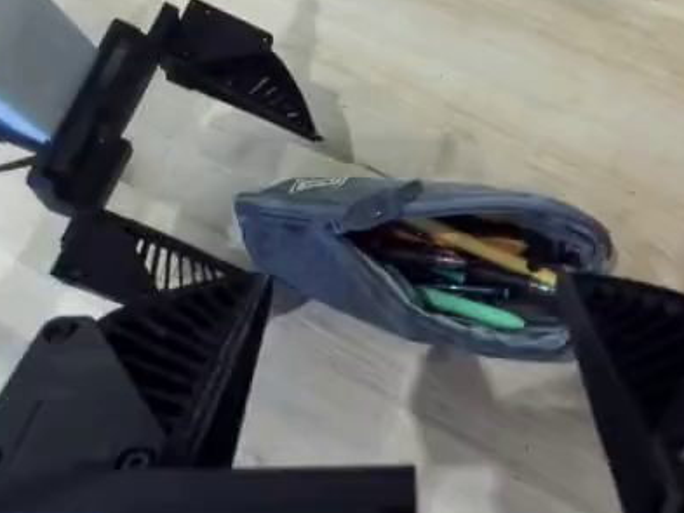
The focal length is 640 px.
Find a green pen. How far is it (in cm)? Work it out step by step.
Pixel: (451, 303)
Edge pixels: (421, 294), (522, 327)
Size in pixels = √((522 - 421)² + (327 - 294)²) = 106 px
Real size ≈ 6.2 cm
Distance = focal length · real size / size in pixels = 640 · 6.2 / 106 = 37.4 cm
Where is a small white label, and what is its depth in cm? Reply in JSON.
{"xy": [331, 181], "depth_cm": 40.1}
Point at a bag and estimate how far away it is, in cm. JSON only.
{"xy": [303, 219], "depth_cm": 36.0}
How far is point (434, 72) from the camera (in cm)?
46.2
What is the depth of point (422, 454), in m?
0.405
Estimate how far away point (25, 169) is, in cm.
51.2
